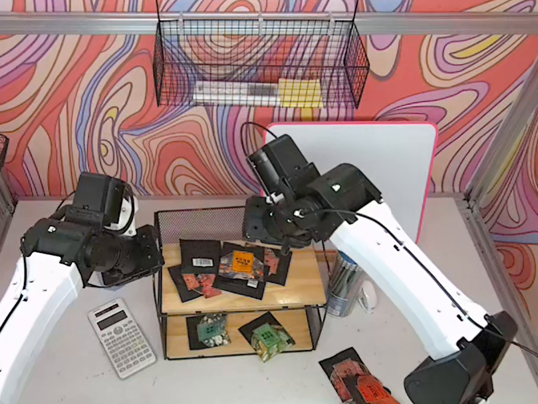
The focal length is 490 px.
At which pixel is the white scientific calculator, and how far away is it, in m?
(119, 335), 0.971 m
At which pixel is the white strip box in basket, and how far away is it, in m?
(207, 95), 0.836 m
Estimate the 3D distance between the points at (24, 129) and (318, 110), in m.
0.665
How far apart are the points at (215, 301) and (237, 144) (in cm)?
45.9
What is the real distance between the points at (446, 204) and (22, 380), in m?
1.092
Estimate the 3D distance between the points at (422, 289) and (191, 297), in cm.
41.8
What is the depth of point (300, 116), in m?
1.099
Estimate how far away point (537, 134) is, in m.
1.029
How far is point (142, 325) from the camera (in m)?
0.996
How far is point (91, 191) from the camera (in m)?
0.614
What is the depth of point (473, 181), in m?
1.229
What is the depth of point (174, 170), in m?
1.210
